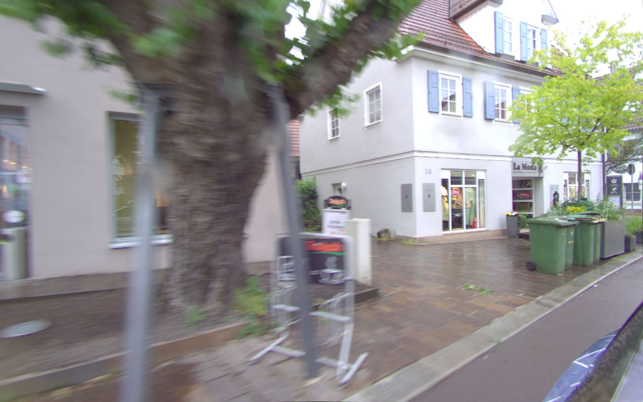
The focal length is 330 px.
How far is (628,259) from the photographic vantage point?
795 centimetres

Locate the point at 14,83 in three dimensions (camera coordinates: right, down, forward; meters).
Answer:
(-4.17, -1.51, 4.58)

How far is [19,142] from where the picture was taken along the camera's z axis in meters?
5.39

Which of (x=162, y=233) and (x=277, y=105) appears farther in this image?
(x=277, y=105)

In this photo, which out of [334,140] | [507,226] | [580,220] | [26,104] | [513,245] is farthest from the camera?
[334,140]

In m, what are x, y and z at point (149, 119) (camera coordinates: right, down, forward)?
(-1.32, -0.59, 2.63)

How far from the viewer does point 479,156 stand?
12.1 m

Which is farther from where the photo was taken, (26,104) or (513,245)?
(513,245)

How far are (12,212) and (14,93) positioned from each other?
6.34 feet

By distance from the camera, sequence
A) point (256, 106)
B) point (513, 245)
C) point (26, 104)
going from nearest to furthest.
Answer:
1. point (256, 106)
2. point (26, 104)
3. point (513, 245)

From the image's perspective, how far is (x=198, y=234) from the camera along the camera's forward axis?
3.31 m

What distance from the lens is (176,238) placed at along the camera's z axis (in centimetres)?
336

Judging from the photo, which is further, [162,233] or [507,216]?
[507,216]

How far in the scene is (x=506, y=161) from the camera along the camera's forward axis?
41.7 feet

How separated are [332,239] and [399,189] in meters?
5.91

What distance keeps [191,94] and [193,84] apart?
0.08 metres

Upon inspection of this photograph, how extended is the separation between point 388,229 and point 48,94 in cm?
969

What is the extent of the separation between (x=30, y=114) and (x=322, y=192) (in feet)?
40.9

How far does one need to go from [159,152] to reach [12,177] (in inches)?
200

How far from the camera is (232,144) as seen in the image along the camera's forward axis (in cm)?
261

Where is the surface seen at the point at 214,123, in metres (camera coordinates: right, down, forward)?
(-0.74, -0.51, 2.40)

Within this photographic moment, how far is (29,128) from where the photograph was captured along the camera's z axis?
549cm

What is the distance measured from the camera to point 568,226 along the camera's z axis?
664 centimetres
